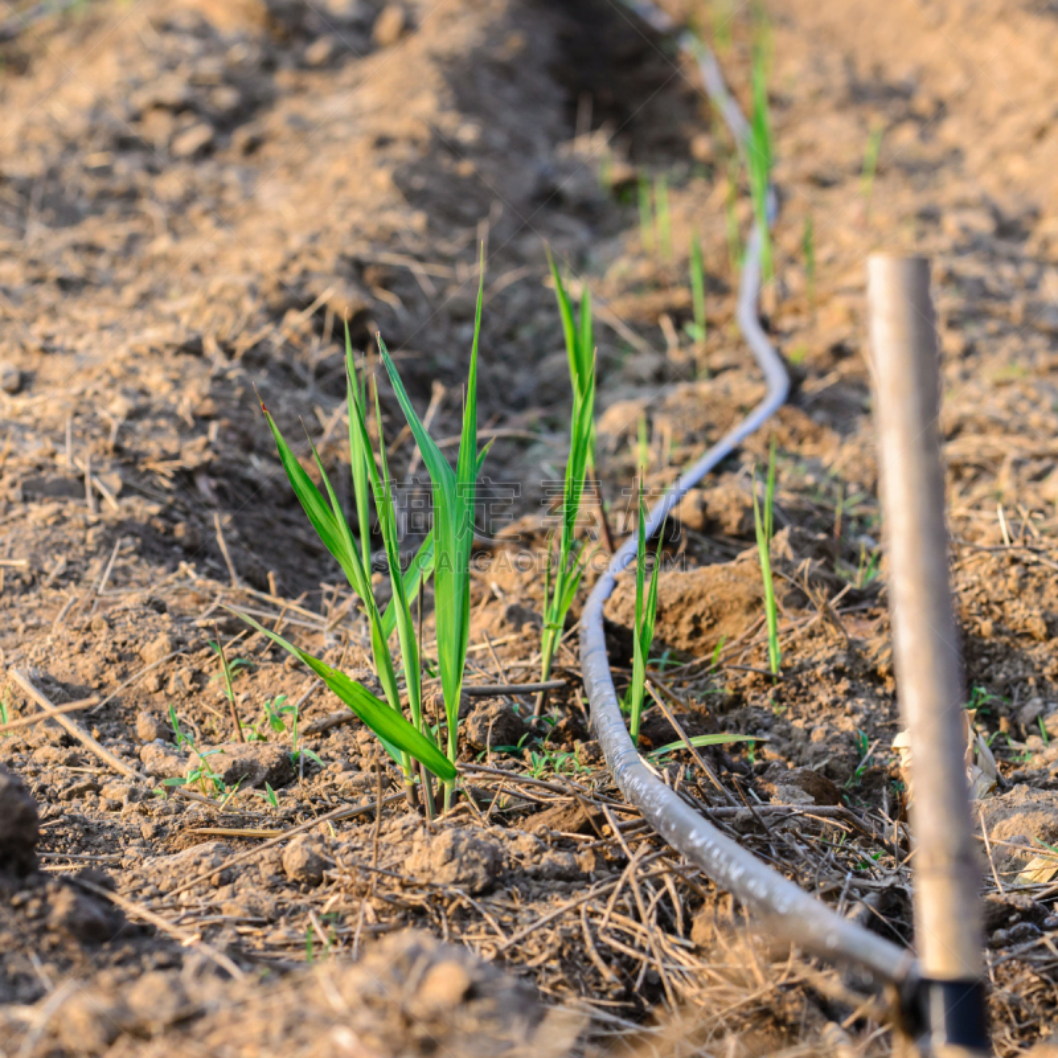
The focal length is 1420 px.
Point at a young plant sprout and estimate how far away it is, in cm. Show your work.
Pixel: (450, 537)
Endpoints: (450, 803), (482, 251)
Span in pixels = √((482 - 450)² + (803 - 251)²) = 553 px
True span ≈ 28.4 cm
Distance = focal length × true span / span in pixels = 1420 × 28.4 / 553 = 72.9 cm
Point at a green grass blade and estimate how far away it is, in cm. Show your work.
Pixel: (369, 708)
Endpoints: (234, 610), (454, 776)
Span in pixels = √((454 - 234)² + (776 - 610)²) = 276 px
True span ≈ 13.8 cm
Distance = focal length × true span / span in pixels = 1420 × 13.8 / 276 = 71.0 cm
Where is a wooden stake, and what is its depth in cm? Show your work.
Pixel: (927, 644)
Endpoints: (894, 261), (967, 1048)
Span in pixels = √((967 - 894)² + (1048 - 261)²) = 790 px
True span ≈ 32.1 cm
Distance = focal length × true span / span in pixels = 1420 × 32.1 / 790 = 57.7 cm
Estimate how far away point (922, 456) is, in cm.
57.7
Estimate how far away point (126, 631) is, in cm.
91.5
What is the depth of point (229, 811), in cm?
77.5
